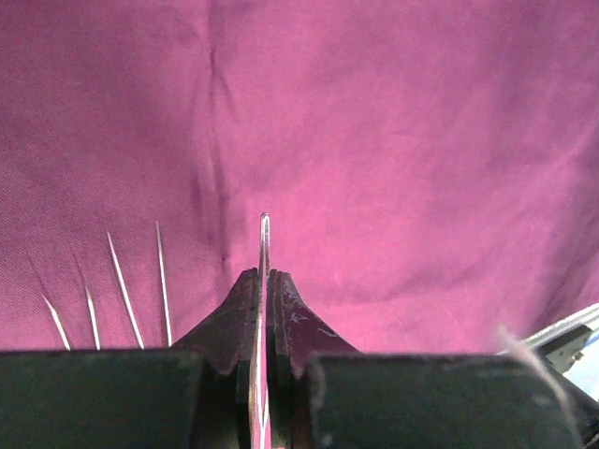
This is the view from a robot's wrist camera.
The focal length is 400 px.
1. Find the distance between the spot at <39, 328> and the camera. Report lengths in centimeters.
14.4 cm
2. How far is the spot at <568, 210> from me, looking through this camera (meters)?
0.309 m
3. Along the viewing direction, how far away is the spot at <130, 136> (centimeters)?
12.9 cm
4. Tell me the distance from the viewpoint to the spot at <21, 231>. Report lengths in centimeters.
12.6 cm
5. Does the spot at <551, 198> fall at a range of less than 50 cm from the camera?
yes
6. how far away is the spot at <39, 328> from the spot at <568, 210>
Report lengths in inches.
13.5 in
